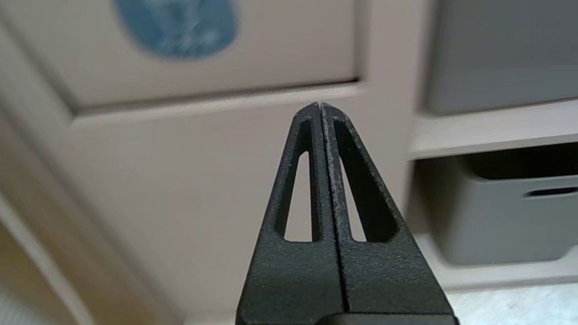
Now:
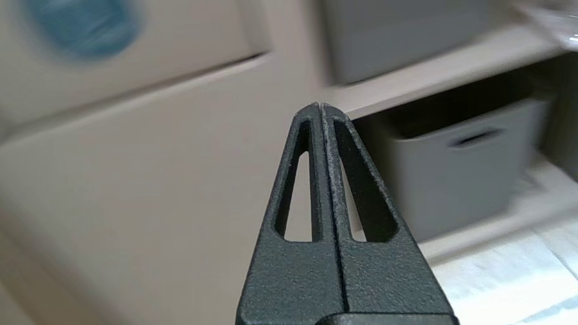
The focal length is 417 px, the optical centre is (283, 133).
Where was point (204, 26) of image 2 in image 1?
[304, 45]
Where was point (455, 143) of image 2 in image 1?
[531, 193]
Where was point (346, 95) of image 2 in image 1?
[431, 127]
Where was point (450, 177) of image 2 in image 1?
[511, 221]
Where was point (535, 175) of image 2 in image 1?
out of view
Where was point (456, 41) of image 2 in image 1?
[569, 92]
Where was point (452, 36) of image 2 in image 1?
[567, 87]
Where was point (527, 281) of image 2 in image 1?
out of view
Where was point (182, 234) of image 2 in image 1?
[228, 228]
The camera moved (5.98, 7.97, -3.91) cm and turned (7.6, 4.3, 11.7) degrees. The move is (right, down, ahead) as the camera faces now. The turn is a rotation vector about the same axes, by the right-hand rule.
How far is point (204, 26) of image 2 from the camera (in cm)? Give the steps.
Same point in image 1: (304, 45)
Lens distortion: small
Corrected for the turn = (304, 45) rotated by (-7.6, -4.3, -11.7) degrees = (260, 102)
Parallax in y = 102 - 26 = 76 px
Pixels from centre = 102 - 133 = -31 px
Depth = (focal length * move down - pixels from centre * move ahead) / parallax = (417 * 7.97 - (-31) * (-3.91)) / 76 = (3323.49 - 121.21) / 76 = 3202.28 / 76 = 42.1 cm
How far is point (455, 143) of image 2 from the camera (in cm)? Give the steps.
Same point in image 1: (531, 193)
Lens distortion: small
Corrected for the turn = (531, 193) rotated by (-7.6, -4.3, -11.7) degrees = (507, 199)
Parallax in y = 199 - 143 = 56 px
Pixels from centre = 199 - 133 = 66 px
Depth = (focal length * move down - pixels from centre * move ahead) / parallax = (417 * 7.97 - 66 * (-3.91)) / 56 = (3323.49 - (-258.06)) / 56 = 3581.55 / 56 = 64.0 cm
